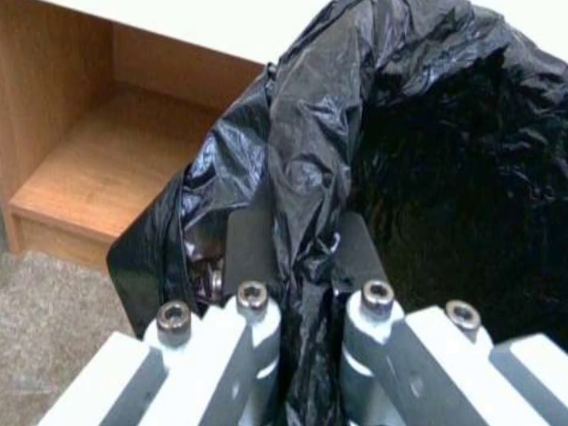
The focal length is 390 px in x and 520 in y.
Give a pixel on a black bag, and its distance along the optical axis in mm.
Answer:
(478, 116), 182 mm

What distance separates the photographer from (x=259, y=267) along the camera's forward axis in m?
0.103

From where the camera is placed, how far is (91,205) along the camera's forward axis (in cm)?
49.2

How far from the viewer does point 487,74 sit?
0.566 feet

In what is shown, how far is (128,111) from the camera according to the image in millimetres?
646

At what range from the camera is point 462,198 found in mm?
202

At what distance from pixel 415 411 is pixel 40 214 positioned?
0.509 m

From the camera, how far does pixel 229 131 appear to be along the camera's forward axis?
139 mm

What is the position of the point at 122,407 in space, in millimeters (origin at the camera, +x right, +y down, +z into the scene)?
(-30, 27, 71)

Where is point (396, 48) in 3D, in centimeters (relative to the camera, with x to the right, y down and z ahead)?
(4.1, -4.6, 14.8)

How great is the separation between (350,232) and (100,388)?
74 mm

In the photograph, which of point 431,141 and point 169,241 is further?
point 431,141

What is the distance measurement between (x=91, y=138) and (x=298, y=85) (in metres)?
0.547

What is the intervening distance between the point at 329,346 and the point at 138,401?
4.7 cm

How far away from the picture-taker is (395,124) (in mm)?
169

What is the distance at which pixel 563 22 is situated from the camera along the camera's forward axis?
0.336 m

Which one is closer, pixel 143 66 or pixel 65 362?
pixel 65 362

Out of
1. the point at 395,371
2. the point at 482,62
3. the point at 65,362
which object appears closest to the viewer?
the point at 395,371
